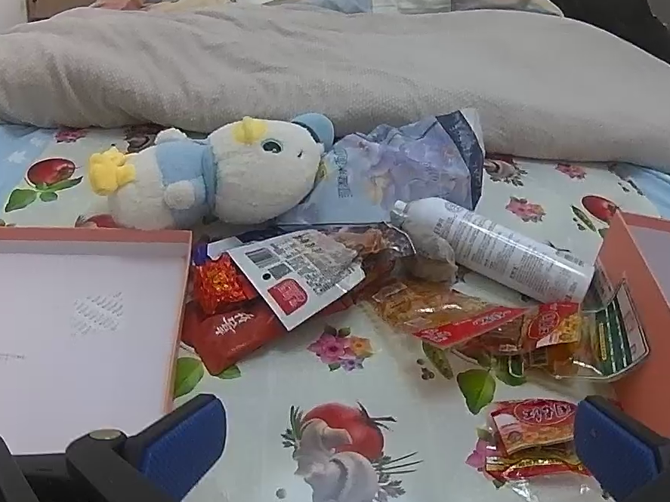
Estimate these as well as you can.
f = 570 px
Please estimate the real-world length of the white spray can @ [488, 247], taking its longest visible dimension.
9.1 inches

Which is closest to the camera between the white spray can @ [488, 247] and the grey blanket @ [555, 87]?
The white spray can

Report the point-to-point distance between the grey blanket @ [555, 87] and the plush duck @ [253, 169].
23.2 inches

